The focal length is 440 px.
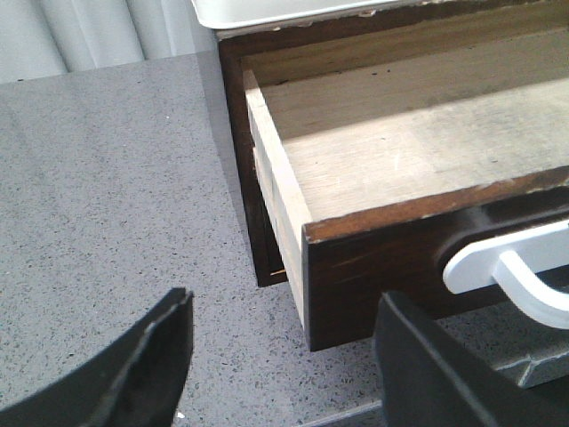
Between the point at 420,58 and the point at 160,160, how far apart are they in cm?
31.7

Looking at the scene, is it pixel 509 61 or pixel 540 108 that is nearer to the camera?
pixel 540 108

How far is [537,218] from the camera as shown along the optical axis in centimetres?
17.2

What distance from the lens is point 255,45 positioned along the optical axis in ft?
0.79

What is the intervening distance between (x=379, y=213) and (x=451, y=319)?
22.0cm

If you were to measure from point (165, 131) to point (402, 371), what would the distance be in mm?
522

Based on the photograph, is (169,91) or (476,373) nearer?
(476,373)

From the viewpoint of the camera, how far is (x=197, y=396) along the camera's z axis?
30.6 centimetres

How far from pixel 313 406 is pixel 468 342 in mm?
123

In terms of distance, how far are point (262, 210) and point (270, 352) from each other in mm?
107

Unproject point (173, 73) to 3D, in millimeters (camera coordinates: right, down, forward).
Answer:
(-176, -193, 695)

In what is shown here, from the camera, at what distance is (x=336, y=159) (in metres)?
0.29

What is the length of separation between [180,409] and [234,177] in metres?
0.17

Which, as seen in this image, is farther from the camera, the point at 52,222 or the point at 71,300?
the point at 52,222

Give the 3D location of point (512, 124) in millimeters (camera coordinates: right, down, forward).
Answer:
(162, -51, 316)

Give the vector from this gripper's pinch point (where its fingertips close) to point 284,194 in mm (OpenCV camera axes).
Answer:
(0, -34, 64)

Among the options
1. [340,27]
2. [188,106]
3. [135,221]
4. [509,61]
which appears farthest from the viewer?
[188,106]

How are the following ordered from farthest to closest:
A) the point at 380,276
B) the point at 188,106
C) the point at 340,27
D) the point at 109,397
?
the point at 188,106 > the point at 340,27 > the point at 380,276 > the point at 109,397

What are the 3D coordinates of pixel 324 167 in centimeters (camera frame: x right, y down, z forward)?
(2.5, -1.8, 28.1)

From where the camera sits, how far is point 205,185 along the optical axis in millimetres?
479

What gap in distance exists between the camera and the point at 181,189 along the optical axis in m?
0.47

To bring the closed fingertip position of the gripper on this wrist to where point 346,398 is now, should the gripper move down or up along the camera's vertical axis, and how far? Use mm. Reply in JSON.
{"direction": "down", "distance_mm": 104}

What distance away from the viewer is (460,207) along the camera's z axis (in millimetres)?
159

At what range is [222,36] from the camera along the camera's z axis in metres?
0.23

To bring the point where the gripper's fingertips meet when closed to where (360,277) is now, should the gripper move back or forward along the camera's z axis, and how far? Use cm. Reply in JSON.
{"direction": "forward", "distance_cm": 5.5}

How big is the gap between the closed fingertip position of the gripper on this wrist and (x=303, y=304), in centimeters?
6.9

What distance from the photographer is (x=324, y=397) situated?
0.986 feet
